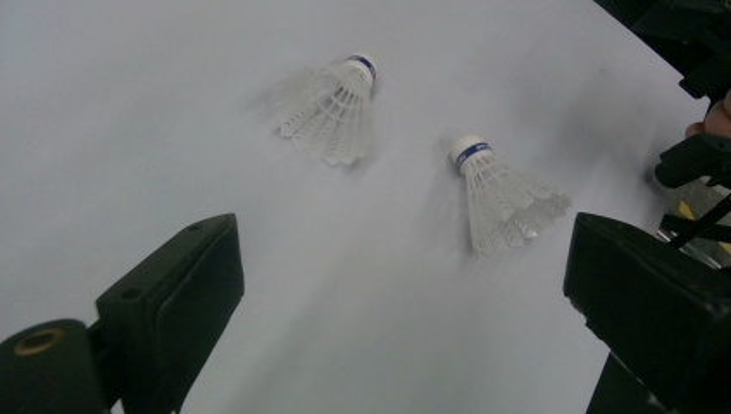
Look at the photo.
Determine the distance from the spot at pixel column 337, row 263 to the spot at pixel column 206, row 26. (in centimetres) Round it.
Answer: 19
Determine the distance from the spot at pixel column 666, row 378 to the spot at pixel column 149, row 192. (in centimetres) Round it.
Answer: 23
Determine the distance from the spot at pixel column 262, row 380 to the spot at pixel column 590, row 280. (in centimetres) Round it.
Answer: 17
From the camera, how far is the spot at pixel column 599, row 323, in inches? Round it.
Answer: 3
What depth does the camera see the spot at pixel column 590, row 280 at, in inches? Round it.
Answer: 3
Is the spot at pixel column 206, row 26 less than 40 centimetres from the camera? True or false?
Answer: true
